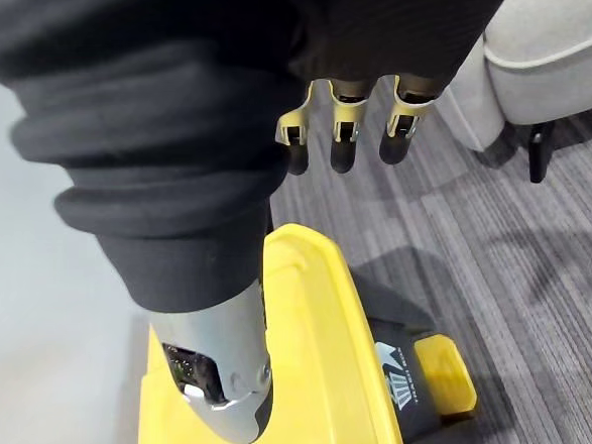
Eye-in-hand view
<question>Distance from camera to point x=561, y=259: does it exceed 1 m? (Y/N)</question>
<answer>N</answer>
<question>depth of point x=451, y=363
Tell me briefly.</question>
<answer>I'd estimate 0.530 m.</answer>
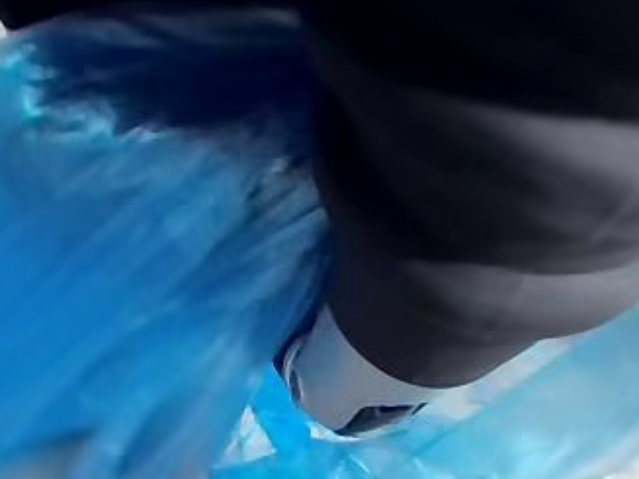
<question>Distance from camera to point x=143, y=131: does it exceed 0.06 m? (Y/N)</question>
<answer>Y</answer>
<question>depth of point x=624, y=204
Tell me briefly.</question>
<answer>I'd estimate 0.071 m.</answer>
